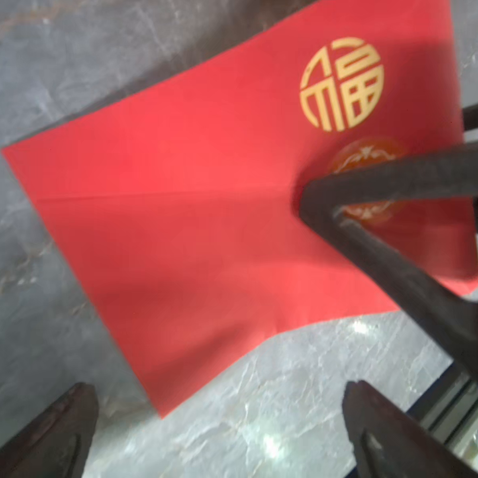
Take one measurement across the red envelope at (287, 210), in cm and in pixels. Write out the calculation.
Actual span: about 12.5 cm
Opposite edges: (215, 56), (338, 318)
Span in pixels = sqrt((338 - 215)^2 + (318 - 56)^2) = 289 px
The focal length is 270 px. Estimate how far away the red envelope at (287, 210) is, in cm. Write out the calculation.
Distance = focal length * actual span / span in pixels = 270 * 12.5 / 289 = 11.7 cm
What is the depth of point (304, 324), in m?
0.139
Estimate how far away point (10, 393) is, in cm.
8.8
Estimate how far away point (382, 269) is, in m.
0.092
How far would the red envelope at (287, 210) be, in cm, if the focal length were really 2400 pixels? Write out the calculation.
Distance = focal length * actual span / span in pixels = 2400 * 12.5 / 289 = 103.8 cm
